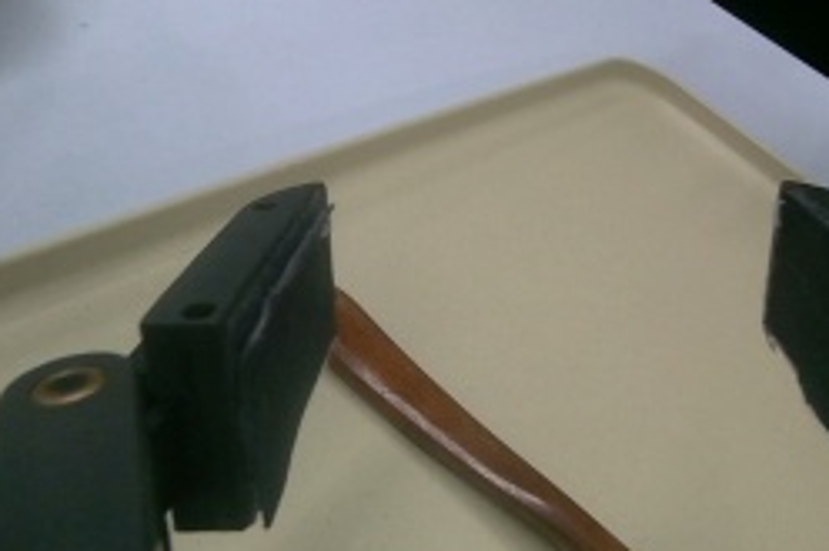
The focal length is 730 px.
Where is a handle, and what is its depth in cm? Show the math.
Position in the image: (442, 429)
Endpoints: (468, 483), (504, 443)
Span in pixels = √((504 - 468)² + (483 - 443)²) = 54 px
Real span ≈ 1.2 cm
Depth = focal length · real span / span in pixels = 730 · 1.2 / 54 = 16.2 cm
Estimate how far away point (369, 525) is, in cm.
15.3
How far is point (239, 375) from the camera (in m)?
0.068
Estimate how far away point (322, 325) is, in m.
0.097
